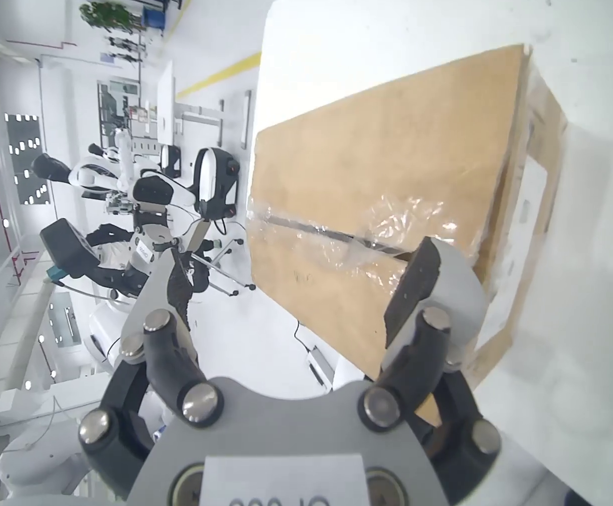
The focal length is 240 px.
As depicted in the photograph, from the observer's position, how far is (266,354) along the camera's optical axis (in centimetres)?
209.1

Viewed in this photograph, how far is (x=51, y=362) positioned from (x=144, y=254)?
23.151ft

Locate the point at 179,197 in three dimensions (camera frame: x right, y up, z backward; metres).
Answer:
(-1.106, 0.472, -1.990)

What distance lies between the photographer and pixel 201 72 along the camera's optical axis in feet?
9.12

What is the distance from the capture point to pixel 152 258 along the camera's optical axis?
305 mm

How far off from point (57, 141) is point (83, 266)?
7031 millimetres

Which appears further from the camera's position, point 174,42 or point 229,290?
point 174,42

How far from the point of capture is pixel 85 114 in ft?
15.38

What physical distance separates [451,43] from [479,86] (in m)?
0.22

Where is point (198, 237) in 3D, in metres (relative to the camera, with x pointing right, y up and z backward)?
(-0.134, 0.018, -0.289)

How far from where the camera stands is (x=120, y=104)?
489.3 centimetres

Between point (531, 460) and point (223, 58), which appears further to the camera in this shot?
point (223, 58)

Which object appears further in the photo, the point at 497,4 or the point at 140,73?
the point at 140,73

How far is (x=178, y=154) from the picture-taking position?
3.57m

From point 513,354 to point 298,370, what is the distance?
1.67m

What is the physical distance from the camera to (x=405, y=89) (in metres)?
0.15

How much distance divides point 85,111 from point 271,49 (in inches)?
269.10

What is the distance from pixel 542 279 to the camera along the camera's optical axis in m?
0.23

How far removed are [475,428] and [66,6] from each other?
7.69 metres

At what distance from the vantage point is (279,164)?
0.29 m

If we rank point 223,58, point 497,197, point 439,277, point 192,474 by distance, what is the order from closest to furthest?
1. point 192,474
2. point 439,277
3. point 497,197
4. point 223,58

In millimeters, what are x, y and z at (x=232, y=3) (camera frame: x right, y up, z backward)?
(-693, 2328, -1968)

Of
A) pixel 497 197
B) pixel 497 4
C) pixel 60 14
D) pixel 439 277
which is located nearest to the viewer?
pixel 439 277
